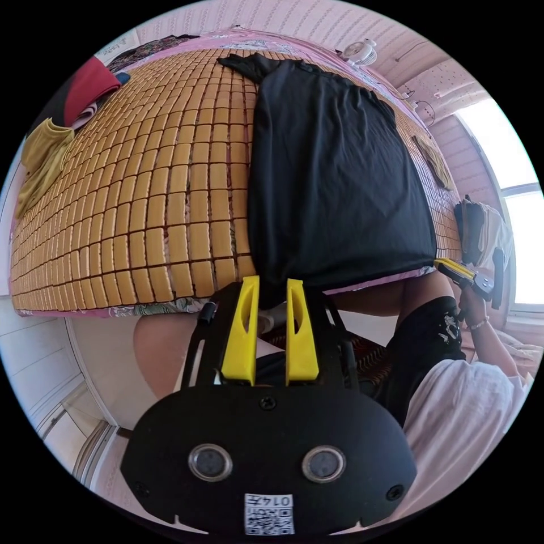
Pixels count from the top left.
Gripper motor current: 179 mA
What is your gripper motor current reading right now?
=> 179 mA
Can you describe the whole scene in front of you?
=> A black garment is spread out on a bed covered with a mat of small tan tiles, with other clothes lying at the far left. Your yellow gripper fingers are at the near edge, and a person in a white top sits to the right, with another yellow-tipped gripper near their hand. A bright window is on the right side of the room.
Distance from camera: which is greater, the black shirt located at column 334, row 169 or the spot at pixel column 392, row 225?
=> The spot at pixel column 392, row 225
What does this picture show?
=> A fisheye view shows a gripper with yellow fingers at the edge of a bed, where a black garment lies on a tan tiled mat.
